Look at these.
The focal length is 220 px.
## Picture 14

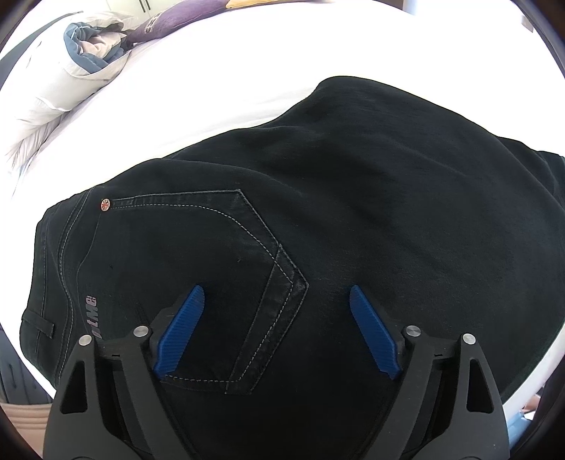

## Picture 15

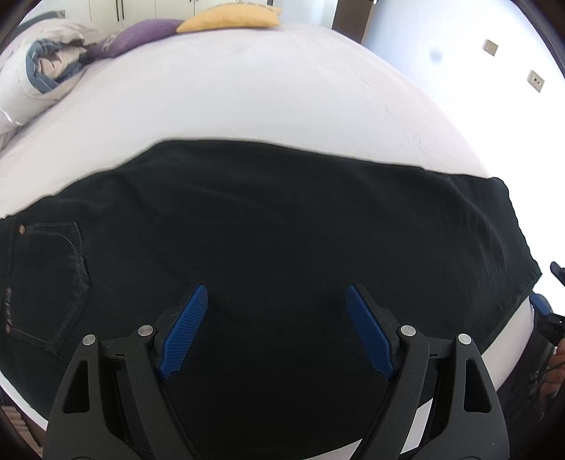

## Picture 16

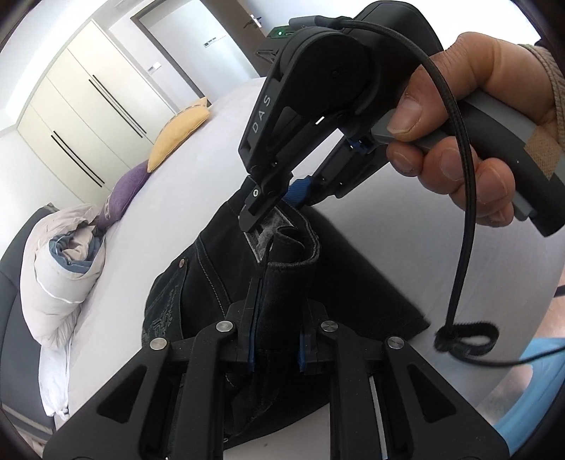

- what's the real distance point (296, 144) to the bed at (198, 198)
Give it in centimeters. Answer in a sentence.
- It's about 34.5 centimetres.
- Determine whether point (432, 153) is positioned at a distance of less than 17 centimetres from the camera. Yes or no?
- yes
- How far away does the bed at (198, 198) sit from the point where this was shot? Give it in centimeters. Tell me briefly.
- Approximately 41.3 centimetres.
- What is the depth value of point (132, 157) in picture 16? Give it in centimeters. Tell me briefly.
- 199.2 centimetres.
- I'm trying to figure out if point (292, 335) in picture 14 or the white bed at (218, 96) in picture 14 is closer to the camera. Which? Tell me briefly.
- Closer: point (292, 335) in picture 14
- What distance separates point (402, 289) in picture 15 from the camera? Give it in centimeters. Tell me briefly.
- Roughly 14.0 centimetres.
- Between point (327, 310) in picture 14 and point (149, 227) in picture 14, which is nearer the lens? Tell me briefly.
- Going with point (327, 310) in picture 14.
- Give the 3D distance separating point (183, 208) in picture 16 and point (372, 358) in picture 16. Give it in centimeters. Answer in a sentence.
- That's roughly 45.5 centimetres.
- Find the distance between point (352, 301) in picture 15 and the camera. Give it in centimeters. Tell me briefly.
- Approximately 11.5 centimetres.
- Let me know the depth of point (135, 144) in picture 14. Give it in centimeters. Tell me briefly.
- Around 26.2 centimetres.
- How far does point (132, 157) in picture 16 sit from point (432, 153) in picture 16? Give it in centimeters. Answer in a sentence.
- It comes to 275.2 centimetres.
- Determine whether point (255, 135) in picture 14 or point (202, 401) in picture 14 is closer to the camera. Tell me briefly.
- Point (202, 401) in picture 14, it seems.
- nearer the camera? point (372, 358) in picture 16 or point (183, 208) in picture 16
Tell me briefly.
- Closer: point (372, 358) in picture 16
